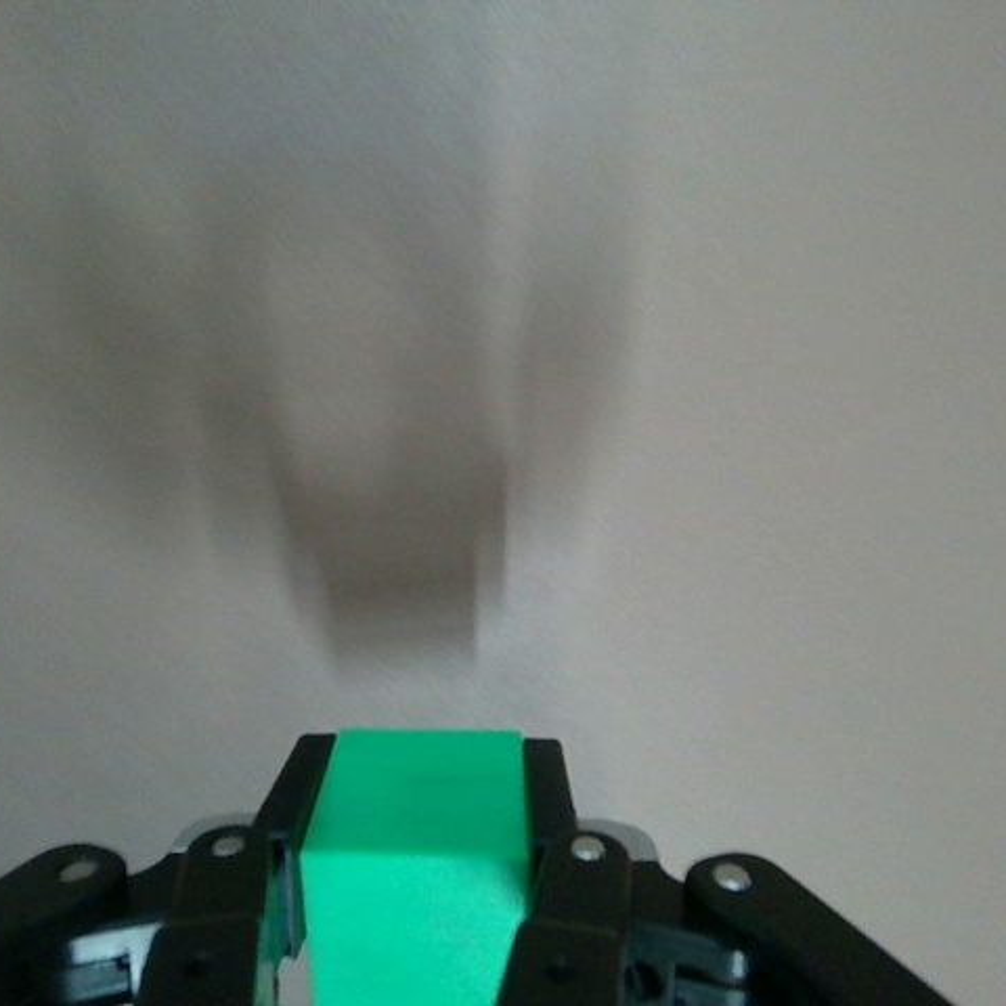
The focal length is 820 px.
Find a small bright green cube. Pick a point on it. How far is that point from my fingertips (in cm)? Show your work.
Where the fingertips would meet: pixel (429, 819), depth ~ 16.4 cm
Small bright green cube: pixel (416, 858), depth ~ 12.1 cm
Ahead = object depth - fingertip depth = 12.1 - 16.4 = -4.3 cm
Right of the fingertips ~ 0.1 cm
Down from the fingertips ~ -1.0 cm
Distance = sqrt(ahead**2 + right**2 + down**2) = sqrt((-4.3)**2 + 0.1**2 + (-1.0)**2) = 4.4 cm
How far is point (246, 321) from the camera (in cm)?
17.2
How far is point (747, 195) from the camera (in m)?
0.173
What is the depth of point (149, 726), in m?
0.198
